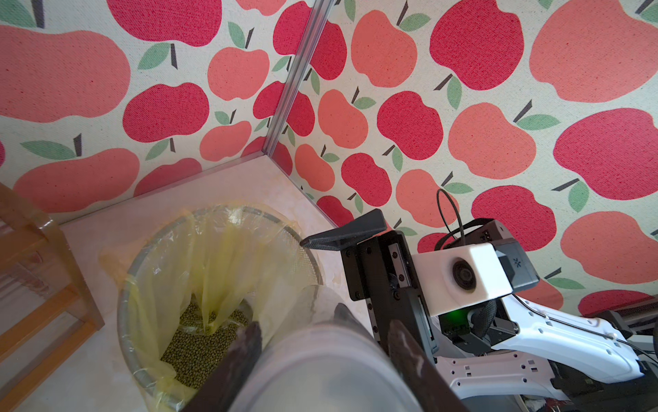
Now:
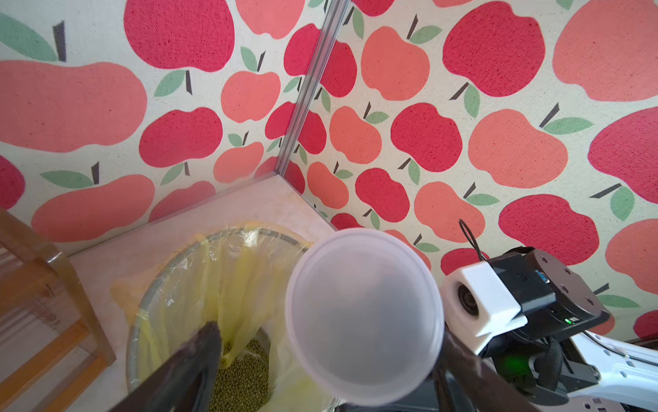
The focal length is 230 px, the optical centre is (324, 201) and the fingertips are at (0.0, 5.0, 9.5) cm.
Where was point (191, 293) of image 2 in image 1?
[177, 263]
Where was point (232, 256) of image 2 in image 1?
[216, 231]
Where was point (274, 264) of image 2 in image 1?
[257, 240]
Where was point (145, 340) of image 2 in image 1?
[134, 303]
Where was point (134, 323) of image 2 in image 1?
[124, 287]
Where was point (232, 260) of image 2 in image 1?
[217, 234]
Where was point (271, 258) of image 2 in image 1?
[254, 234]
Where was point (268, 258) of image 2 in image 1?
[251, 234]
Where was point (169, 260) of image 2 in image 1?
[156, 232]
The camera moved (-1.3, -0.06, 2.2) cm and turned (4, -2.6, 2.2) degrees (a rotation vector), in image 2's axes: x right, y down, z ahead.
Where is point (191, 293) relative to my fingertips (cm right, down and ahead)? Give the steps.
Match in image 1: (177, 263)
Lens distortion: small
Without the rotation = (177, 263) rotated by (-4, 2.6, -2.2) degrees = (191, 284)
Shift in y = 284 − 293 = -9 px, too small to triangulate
Depth ≈ 27.7 cm
Right of the camera ≈ -16.1 cm
Down from the camera ≈ 10.3 cm
From the fingertips = (right, down, depth) − fingertips = (-16.1, 10.3, 27.7) − (0.0, 5.0, 9.5) = (-16.1, 5.3, 18.2) cm
Between the fingers? no
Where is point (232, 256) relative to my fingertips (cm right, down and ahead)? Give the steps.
Match in image 1: (216, 231)
Lens distortion: small
Without the rotation = (216, 231) rotated by (-4, 2.6, -2.2) degrees = (229, 251)
Shift in y = 251 − 256 = -5 px, too small to triangulate
Depth ≈ 31.0 cm
Right of the camera ≈ -12.5 cm
Down from the camera ≈ 6.9 cm
From the fingertips = (right, down, depth) − fingertips = (-12.5, 6.9, 31.0) − (0.0, 5.0, 9.5) = (-12.5, 1.9, 21.5) cm
Between the fingers? no
